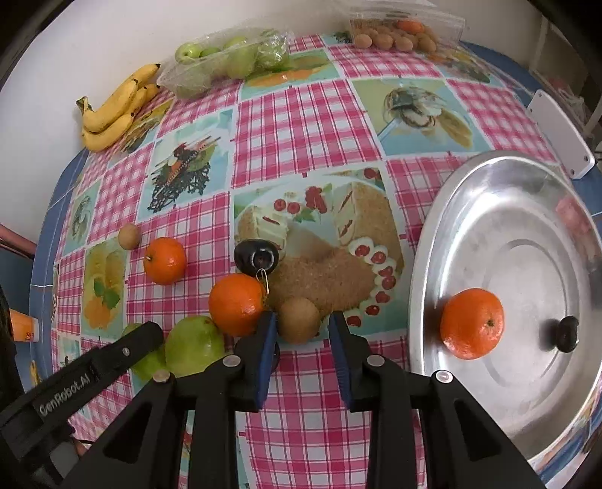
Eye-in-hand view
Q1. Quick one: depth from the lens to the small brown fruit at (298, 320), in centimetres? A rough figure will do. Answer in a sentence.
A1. In camera coordinates, the small brown fruit at (298, 320) has a depth of 12 centimetres.

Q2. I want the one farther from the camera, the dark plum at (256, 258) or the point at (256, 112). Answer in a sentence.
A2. Between the dark plum at (256, 258) and the point at (256, 112), the more distant from the lens is the point at (256, 112).

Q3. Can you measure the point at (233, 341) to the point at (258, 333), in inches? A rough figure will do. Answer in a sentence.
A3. In the real scene, the point at (233, 341) and the point at (258, 333) are separated by 2 inches, point to point.

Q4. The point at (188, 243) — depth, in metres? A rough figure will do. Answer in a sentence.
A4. Seen from the camera, the point at (188, 243) lies at a depth of 0.18 metres.

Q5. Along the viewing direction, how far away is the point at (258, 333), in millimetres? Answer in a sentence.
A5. The estimated depth of the point at (258, 333) from the camera is 100 millimetres.

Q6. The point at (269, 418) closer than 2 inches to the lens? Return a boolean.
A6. False

